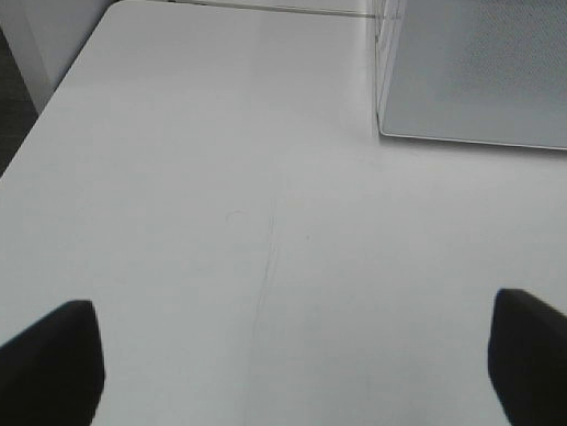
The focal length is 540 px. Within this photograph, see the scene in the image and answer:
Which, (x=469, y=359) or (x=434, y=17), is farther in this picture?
(x=434, y=17)

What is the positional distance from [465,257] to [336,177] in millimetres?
140

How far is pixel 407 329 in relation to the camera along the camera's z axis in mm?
407

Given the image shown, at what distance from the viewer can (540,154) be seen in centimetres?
53.5

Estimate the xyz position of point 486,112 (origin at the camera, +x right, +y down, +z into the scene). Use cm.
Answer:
(18.8, -9.3, 49.7)

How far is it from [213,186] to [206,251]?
0.077 m

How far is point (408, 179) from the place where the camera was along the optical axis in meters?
0.513

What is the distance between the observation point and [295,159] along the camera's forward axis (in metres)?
0.531

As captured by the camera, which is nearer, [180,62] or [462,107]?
[462,107]

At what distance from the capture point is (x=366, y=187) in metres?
0.506

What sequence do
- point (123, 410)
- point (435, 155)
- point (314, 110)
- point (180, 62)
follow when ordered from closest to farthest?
point (123, 410) < point (435, 155) < point (314, 110) < point (180, 62)

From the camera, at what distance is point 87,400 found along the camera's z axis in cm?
11.5

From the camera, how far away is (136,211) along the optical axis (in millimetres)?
485

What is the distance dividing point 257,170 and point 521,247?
0.247 meters

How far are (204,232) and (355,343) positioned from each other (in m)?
0.161

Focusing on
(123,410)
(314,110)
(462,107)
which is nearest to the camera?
(123,410)

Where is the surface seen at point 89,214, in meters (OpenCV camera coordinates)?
(-0.170, 0.001, 0.483)

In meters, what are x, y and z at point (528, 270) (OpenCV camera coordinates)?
(0.201, 0.047, 0.443)

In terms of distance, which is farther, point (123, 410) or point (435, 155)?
point (435, 155)

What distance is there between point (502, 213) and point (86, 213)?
0.371 m

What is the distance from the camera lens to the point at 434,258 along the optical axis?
1.483 feet

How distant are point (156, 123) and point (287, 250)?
0.702 feet

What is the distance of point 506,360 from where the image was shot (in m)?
0.114
